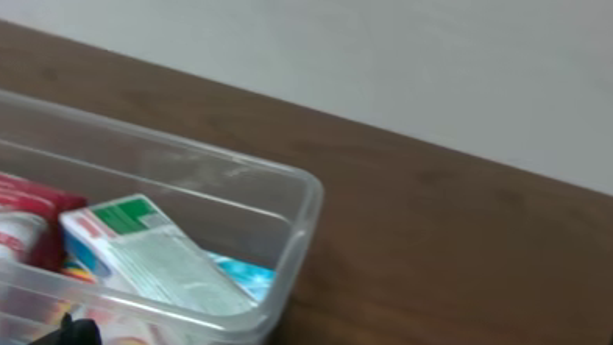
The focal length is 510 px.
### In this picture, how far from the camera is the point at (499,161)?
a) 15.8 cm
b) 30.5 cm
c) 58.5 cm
c

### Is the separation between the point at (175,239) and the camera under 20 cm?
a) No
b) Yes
a

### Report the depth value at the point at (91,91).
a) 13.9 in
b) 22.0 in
b

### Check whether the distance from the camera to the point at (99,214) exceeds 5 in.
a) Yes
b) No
a

